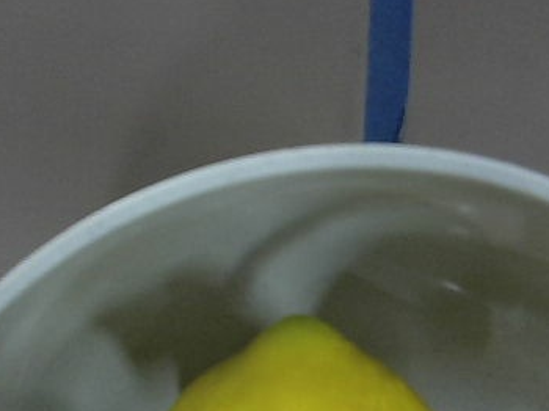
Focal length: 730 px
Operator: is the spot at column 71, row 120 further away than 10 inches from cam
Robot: No
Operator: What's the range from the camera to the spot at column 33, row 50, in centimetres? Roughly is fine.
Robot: 17
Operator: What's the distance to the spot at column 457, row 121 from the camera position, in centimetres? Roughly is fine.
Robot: 18
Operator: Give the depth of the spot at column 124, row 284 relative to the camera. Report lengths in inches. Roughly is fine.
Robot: 6
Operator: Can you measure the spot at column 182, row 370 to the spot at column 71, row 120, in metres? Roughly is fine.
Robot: 0.06
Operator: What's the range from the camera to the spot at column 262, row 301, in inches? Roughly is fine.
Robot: 7
